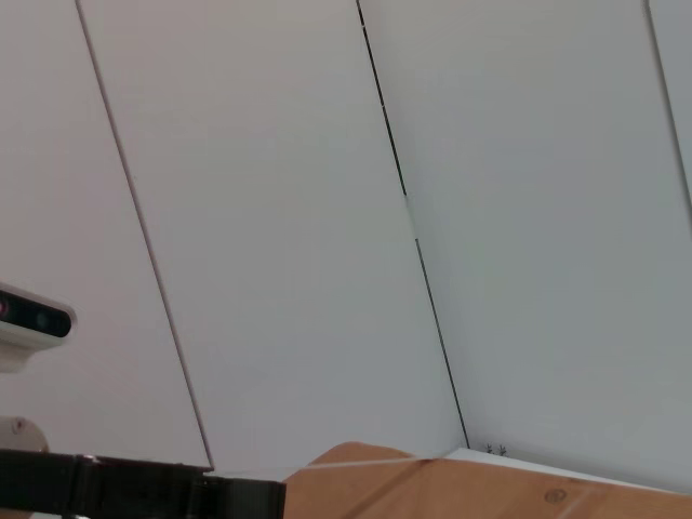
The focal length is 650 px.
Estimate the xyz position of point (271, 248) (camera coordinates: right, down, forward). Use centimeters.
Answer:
(-9.0, -1.4, 71.9)

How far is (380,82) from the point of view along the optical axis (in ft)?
2.73

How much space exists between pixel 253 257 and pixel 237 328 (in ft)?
0.25

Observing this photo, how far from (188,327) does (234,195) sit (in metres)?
0.15

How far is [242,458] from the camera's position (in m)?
0.68

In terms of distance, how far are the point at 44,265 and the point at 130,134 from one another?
14.5 cm

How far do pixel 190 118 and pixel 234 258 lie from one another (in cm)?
14.9

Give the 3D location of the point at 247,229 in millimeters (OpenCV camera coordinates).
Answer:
(-114, -34, 700)

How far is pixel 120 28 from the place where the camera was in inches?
24.33

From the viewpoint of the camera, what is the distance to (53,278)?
22.56 inches

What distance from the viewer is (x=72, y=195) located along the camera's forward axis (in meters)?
0.59

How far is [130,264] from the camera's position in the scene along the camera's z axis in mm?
618

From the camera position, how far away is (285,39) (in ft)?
2.43

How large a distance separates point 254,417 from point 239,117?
31.9 cm

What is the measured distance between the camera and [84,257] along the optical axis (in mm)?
591

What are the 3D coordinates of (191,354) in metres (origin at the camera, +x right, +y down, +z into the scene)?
(-0.160, 0.092, 0.650)

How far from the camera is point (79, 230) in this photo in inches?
23.21

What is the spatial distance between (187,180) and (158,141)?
4.6 centimetres
